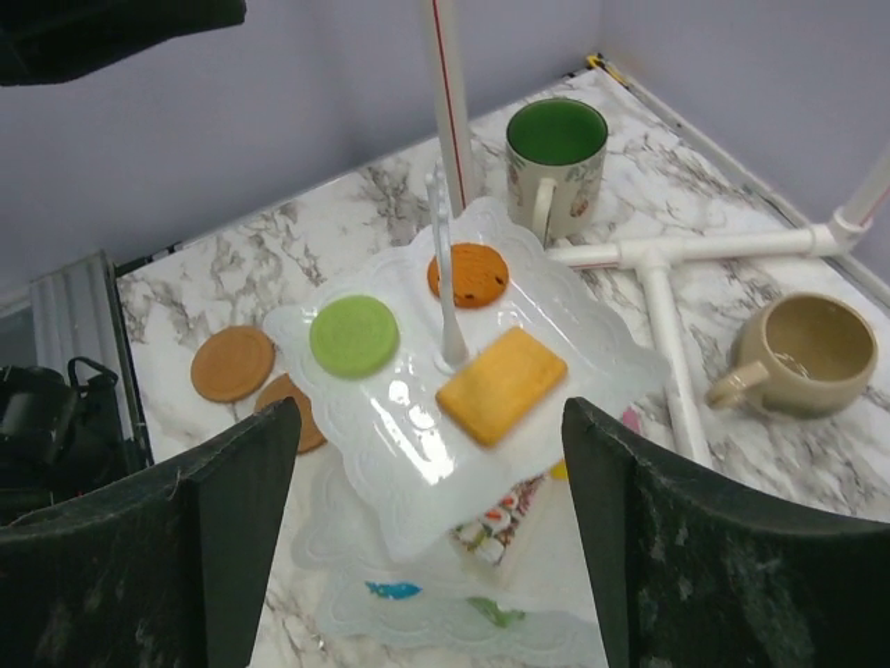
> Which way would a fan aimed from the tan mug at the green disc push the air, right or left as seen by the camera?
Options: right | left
left
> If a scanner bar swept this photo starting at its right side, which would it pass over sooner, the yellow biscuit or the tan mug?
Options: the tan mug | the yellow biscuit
the tan mug
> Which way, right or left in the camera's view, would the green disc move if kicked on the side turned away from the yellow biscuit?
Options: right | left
right
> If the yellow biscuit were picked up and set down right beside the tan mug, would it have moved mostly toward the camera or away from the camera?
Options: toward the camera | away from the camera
away from the camera
